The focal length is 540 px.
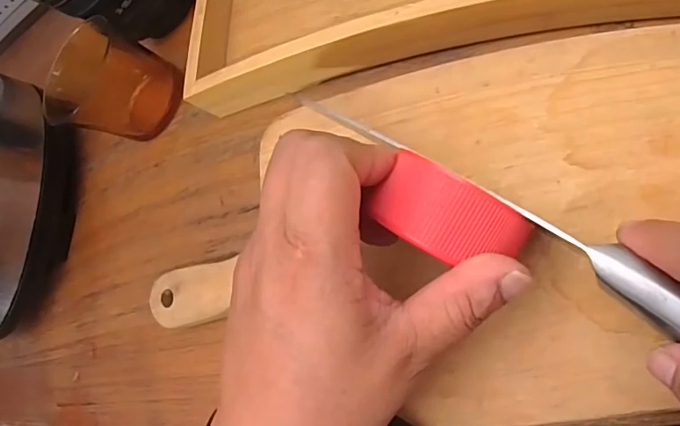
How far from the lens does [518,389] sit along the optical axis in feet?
0.701

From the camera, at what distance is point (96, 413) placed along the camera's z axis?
37.0cm

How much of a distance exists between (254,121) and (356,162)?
0.168m

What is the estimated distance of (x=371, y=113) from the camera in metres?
0.278

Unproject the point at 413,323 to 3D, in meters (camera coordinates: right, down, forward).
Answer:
(0.024, 0.037, 0.176)

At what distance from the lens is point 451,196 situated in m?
0.192

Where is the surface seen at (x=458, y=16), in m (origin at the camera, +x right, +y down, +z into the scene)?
(0.052, -0.099, 0.252)

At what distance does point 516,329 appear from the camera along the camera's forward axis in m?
0.219

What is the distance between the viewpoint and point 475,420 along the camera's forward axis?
221 millimetres

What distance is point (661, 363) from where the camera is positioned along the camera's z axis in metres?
0.155

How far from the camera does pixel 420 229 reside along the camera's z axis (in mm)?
190

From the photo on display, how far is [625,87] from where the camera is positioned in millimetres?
217

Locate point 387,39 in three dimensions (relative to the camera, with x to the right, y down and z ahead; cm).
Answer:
(2.1, -9.1, 27.3)
